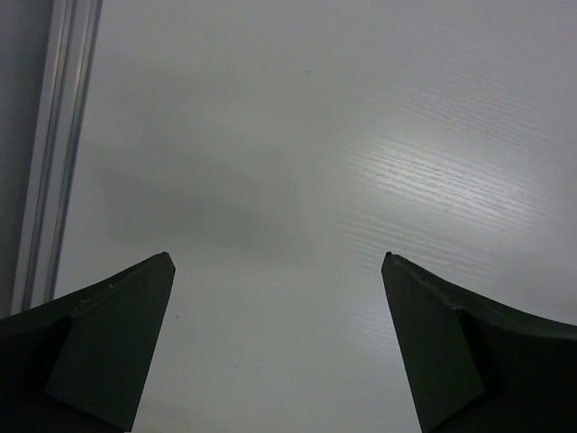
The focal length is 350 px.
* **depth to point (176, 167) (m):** 0.279
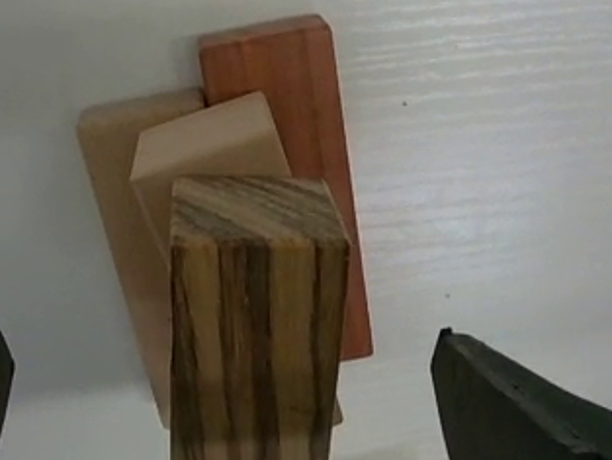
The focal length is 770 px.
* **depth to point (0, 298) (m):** 0.200
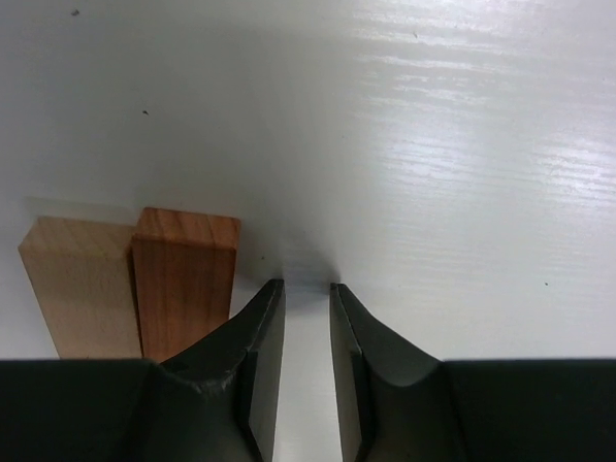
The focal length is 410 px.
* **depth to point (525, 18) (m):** 0.094
